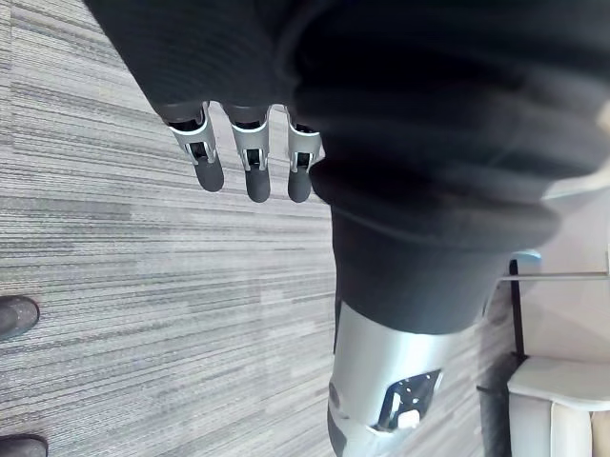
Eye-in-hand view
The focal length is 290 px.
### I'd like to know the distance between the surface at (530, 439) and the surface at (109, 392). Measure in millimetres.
Roughly 1853 mm in a straight line.

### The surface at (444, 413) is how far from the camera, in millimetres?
Roughly 1302 mm from the viewpoint.

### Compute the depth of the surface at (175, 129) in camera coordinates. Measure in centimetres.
The depth is 12.4 cm.

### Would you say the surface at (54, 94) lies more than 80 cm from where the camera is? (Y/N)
N

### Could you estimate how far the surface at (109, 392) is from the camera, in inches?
Looks like 19.8 in.

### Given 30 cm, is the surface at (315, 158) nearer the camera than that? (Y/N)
Y

